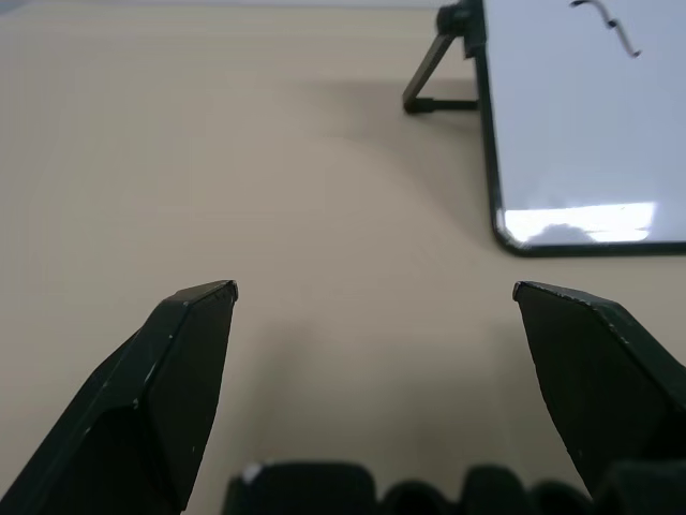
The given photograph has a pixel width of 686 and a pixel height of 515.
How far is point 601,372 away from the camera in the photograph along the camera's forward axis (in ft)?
0.230

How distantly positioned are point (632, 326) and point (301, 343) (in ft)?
0.265

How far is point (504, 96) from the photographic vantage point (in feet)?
0.556

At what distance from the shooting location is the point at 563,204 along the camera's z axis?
16.1 centimetres

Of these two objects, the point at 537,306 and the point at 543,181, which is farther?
the point at 543,181

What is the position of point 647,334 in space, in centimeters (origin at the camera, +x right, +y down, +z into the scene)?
(5.0, 1.2, 6.8)

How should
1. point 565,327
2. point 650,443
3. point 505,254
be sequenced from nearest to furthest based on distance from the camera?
point 650,443
point 565,327
point 505,254

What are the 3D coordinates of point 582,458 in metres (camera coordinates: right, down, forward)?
(0.043, 0.036, 0.075)

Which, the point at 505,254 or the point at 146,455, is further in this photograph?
the point at 505,254

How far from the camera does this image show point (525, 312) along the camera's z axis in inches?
3.90

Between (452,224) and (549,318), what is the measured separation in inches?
3.29

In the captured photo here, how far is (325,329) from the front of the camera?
0.412 ft

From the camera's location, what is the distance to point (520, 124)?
0.549ft

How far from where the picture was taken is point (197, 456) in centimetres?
7.4

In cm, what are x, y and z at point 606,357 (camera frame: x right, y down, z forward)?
(4.3, 1.6, 6.9)

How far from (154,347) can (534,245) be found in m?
0.138

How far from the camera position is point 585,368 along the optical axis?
0.074 metres

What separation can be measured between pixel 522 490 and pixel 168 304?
2.43 inches

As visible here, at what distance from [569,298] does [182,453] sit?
75 millimetres

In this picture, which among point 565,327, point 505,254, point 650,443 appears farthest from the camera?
point 505,254

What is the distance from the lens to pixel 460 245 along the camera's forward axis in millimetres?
161
